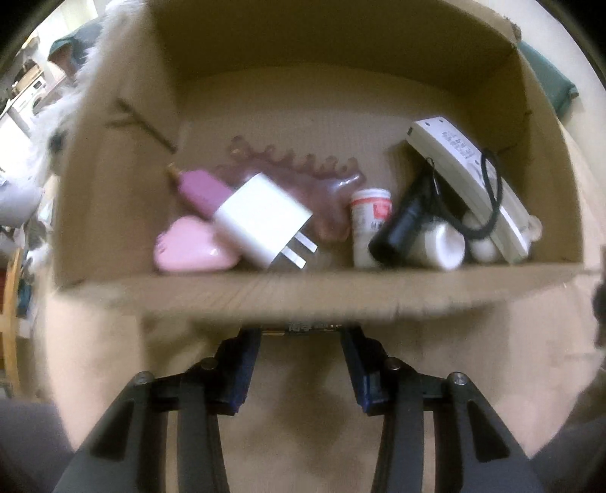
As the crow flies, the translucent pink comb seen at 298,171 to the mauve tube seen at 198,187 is 7 cm.
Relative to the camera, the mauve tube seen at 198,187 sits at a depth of 13 cm.
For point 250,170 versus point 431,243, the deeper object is point 250,170.
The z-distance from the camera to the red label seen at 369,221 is 13 cm.
